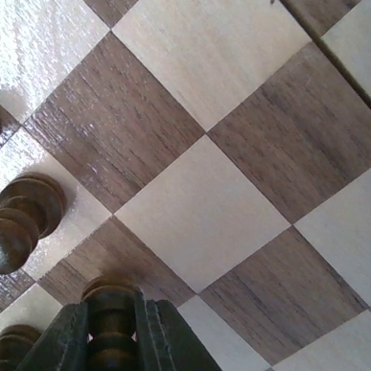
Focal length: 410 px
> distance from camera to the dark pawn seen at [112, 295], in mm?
95 mm.
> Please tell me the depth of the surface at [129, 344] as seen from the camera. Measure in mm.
84 mm.
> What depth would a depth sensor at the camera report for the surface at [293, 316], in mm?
112 mm.
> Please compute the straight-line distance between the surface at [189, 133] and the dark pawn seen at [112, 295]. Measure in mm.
41 mm.
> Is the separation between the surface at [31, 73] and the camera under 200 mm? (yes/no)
Yes.
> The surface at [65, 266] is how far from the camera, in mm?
105 mm.
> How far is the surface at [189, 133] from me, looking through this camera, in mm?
94 mm.
